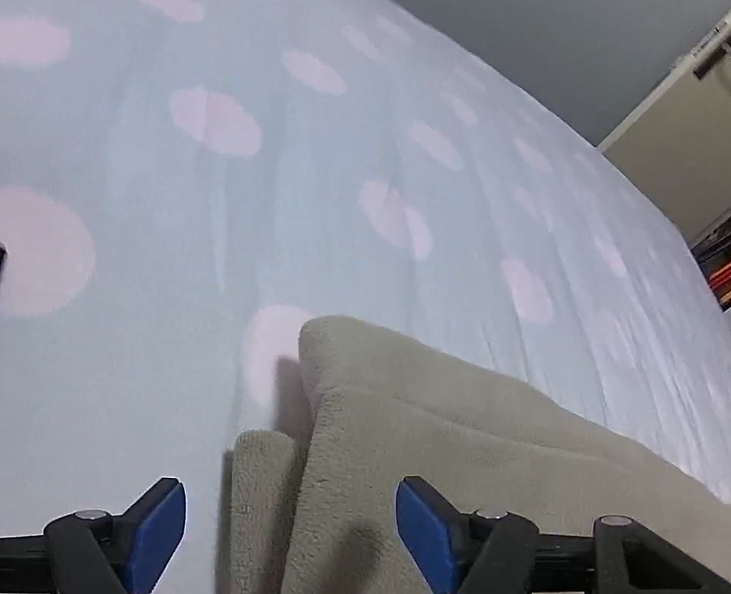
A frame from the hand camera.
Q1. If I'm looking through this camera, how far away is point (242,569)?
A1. approximately 0.195 m

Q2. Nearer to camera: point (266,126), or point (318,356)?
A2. point (318,356)

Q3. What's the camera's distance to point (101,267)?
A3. approximately 0.249 m

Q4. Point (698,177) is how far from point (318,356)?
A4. approximately 2.145 m

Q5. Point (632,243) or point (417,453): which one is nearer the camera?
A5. point (417,453)

